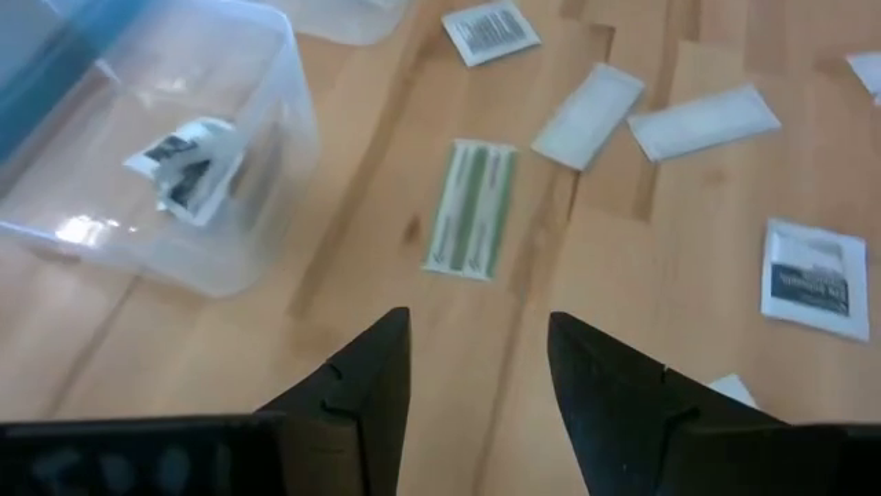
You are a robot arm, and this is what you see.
The arm nudges the greenish strip at <478, 167> directly toward the square white packet at <815, 284>. In which image direction does the greenish strip at <478, 167> move, left or right?
[a] right [b] left

a

Would someone who claims the square white packet at <815, 284> lies right of the image centre be mistaken?
[a] yes [b] no

b

